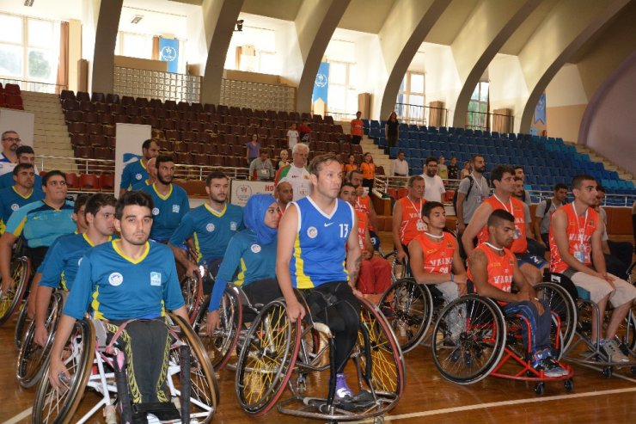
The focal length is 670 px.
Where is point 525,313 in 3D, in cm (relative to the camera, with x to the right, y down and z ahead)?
(122, 60, 394)

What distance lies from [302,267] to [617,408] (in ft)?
6.33

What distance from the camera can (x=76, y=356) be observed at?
303cm

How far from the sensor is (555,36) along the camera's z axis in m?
18.5

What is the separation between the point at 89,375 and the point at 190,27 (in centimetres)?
1523

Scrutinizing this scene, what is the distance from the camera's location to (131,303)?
2.84m

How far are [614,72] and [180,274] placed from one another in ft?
62.1

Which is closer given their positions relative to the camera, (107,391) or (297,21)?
(107,391)

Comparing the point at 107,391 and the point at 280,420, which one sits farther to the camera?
the point at 280,420

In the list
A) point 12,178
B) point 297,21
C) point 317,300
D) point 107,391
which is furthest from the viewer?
point 297,21

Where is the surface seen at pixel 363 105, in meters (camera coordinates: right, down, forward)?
(1.30, -3.00, 18.83)

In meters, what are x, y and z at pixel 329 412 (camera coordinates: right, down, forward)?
(0.05, 0.89, 2.98)

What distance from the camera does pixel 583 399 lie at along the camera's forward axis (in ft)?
12.4

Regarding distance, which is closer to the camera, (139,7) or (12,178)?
(12,178)

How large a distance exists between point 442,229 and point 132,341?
2766 millimetres

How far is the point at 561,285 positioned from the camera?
14.4ft

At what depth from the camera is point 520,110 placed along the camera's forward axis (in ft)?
66.5

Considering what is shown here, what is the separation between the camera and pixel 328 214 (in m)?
3.22

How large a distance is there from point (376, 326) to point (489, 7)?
15729 millimetres

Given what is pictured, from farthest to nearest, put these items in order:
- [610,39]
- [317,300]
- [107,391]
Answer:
1. [610,39]
2. [317,300]
3. [107,391]

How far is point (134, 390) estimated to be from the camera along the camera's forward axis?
101 inches

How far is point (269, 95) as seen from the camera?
56.3 feet

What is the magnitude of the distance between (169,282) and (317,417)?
876mm
